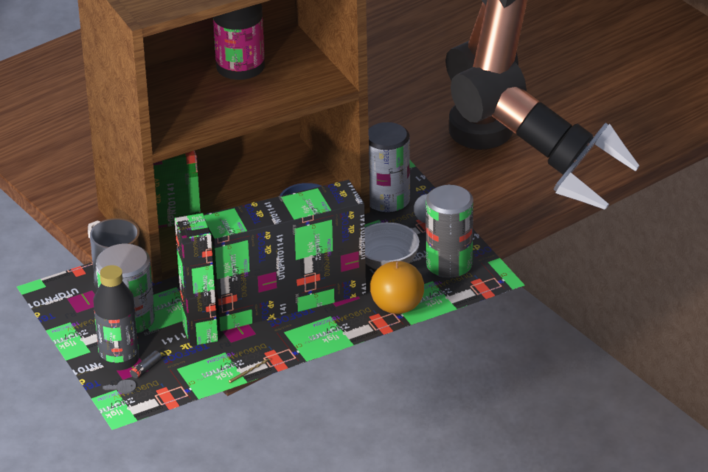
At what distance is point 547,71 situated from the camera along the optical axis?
4123 millimetres

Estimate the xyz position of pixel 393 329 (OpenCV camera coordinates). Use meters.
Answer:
(0.055, 0.129, 3.630)

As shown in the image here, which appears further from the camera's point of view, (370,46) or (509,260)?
(509,260)

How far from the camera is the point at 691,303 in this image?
459.4 cm

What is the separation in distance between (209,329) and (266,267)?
0.382 ft

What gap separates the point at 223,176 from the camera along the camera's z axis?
3.894m

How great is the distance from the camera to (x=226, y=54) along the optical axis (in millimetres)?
3707

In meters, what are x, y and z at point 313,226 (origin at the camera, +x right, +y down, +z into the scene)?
(-0.055, -0.014, 3.582)

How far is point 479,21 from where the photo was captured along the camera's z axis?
3.830 m

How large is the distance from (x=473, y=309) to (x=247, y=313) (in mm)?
1410

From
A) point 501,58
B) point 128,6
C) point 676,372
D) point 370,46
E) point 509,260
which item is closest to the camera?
point 128,6

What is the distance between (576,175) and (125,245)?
0.717m

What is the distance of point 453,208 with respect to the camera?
11.958 feet

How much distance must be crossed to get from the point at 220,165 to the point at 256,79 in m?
0.230

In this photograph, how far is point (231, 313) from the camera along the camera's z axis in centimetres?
362.0

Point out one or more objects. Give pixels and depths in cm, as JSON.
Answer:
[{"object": "battery", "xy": [145, 364], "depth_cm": 356.1}, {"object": "bowl", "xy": [389, 244], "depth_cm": 376.7}]

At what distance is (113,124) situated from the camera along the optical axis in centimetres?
366.4

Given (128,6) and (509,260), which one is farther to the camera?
(509,260)
